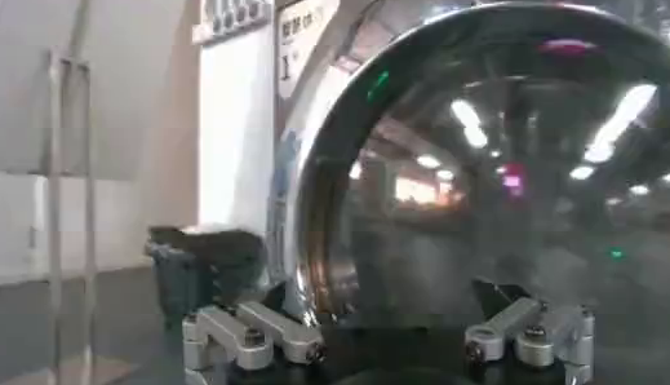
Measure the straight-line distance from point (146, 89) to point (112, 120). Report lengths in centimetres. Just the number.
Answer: 17.4
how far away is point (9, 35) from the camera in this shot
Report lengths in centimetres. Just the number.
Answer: 123.1
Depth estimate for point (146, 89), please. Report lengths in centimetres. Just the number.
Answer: 163.3
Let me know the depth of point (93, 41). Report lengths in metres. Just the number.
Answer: 1.429
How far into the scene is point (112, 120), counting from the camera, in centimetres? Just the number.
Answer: 155.0
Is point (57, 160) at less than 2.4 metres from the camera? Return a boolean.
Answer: true
